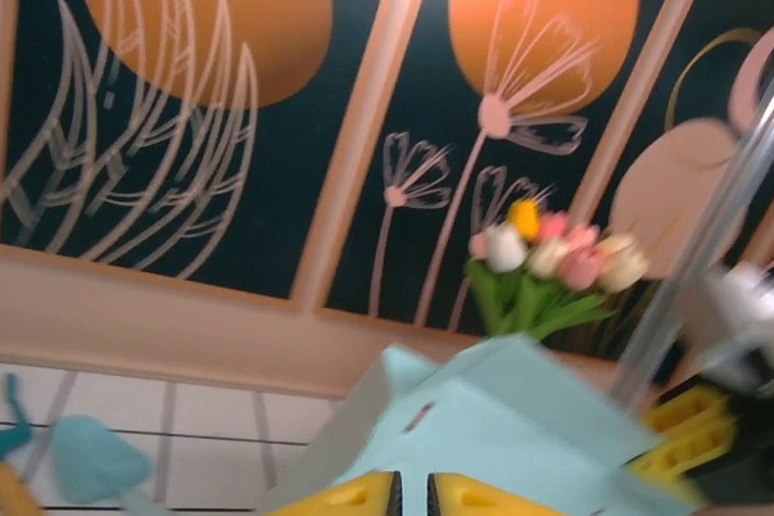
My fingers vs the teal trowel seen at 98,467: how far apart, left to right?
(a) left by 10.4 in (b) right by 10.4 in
a
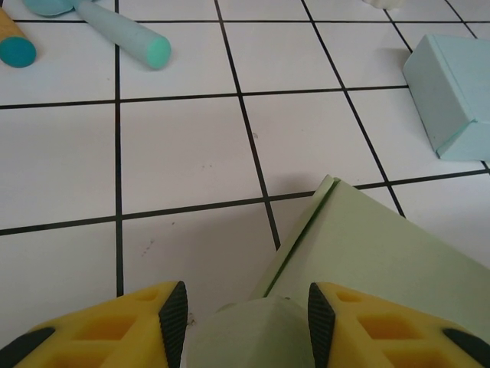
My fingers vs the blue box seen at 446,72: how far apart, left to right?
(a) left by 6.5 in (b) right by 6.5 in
b
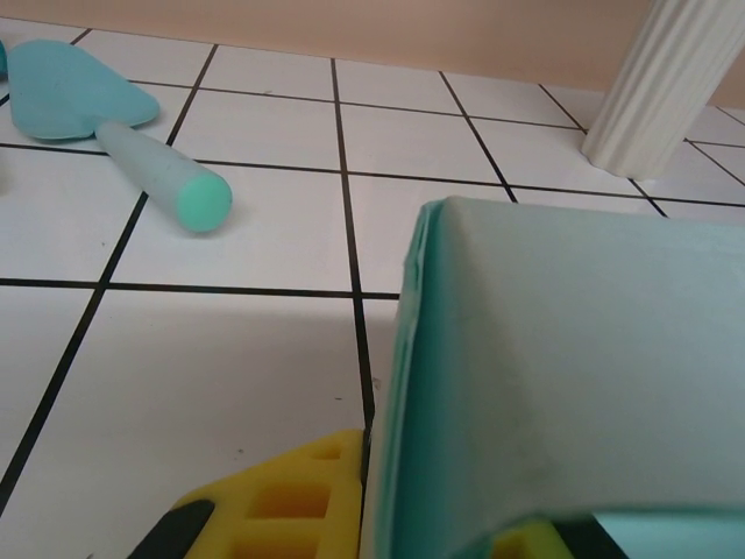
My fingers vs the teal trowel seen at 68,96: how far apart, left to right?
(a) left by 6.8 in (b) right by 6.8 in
a
